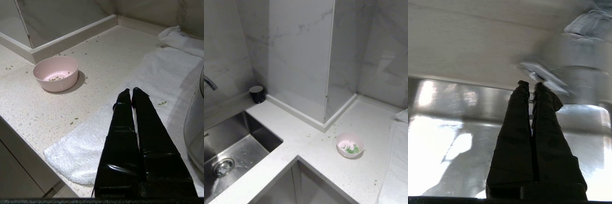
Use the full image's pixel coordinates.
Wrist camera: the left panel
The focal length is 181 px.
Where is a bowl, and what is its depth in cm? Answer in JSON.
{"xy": [56, 74], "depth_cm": 53.1}
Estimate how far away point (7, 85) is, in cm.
50.3
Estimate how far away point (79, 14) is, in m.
0.643
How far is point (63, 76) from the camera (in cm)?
52.5
